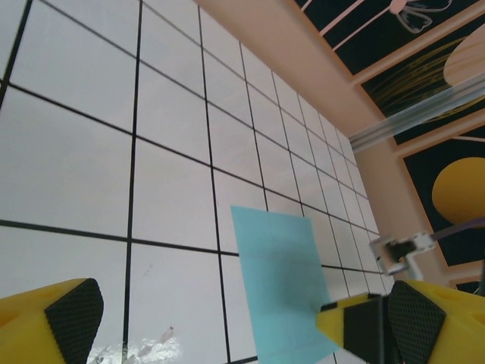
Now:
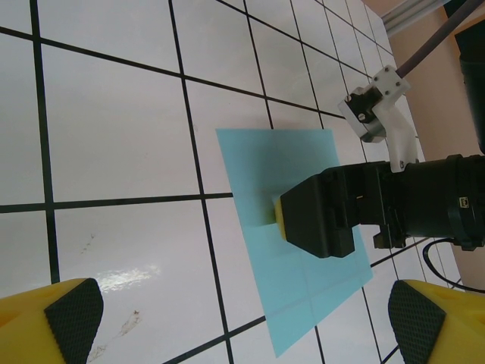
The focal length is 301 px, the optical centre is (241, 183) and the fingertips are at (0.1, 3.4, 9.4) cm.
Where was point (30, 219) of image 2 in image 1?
[117, 246]
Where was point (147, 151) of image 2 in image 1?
[187, 214]
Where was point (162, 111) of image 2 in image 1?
[198, 188]
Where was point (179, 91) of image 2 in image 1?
[209, 176]
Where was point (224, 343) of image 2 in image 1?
out of view
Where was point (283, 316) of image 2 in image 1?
[271, 360]
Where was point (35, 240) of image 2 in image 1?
[119, 262]
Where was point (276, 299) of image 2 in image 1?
[267, 346]
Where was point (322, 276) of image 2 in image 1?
[302, 335]
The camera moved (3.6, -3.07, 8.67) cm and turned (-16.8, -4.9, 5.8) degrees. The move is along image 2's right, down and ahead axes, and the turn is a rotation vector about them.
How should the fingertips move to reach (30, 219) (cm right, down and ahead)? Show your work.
Match in image 1: (117, 246)
Lens distortion: small
With the camera's turn undone = (117, 246) rotated by (16.8, 4.9, -5.8) degrees = (151, 167)
Shift in x = 151 − 30 = 121 px
Pixels from centre = 151 − 241 = -90 px
Depth = (focal length × move right − pixels from centre × move ahead) ÷ shift = (301 × 3.6 − (-90) × 8.67) ÷ 121 = (1083.6 − (-780.3)) ÷ 121 = 1863.9 ÷ 121 = 15.4 cm
Right of the camera = (x − centre x) × depth ÷ focal length = (30 − 241) × 15.4 ÷ 301 = -10.8 cm
Down from the camera = (y − centre y) × depth ÷ focal length = (219 − 183) × 15.4 ÷ 301 = 1.8 cm
From the fingertips = (right, down, depth) − fingertips = (-10.8, 1.8, 15.4) − (0.1, 3.4, 9.4) = (-10.9, -1.6, 6.0) cm
Between the fingers? no
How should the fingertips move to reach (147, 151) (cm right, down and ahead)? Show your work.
Match in image 1: (187, 214)
Lens distortion: small
With the camera's turn undone = (187, 214) rotated by (16.8, 4.9, -5.8) degrees = (212, 129)
Shift in x = 212 − 147 = 65 px
Pixels from centre = 212 − 241 = -29 px
Depth = (focal length × move right − pixels from centre × move ahead) ÷ shift = (301 × 3.6 − (-29) × 8.67) ÷ 65 = (1083.6 − (-251.43)) ÷ 65 = 1335.03 ÷ 65 = 20.5 cm
Right of the camera = (x − centre x) × depth ÷ focal length = (147 − 241) × 20.5 ÷ 301 = -6.4 cm
Down from the camera = (y − centre y) × depth ÷ focal length = (151 − 183) × 20.5 ÷ 301 = -2.2 cm
From the fingertips = (right, down, depth) − fingertips = (-6.4, -2.2, 20.5) − (0.1, 3.4, 9.4) = (-6.5, -5.6, 11.1) cm
Between the fingers? no
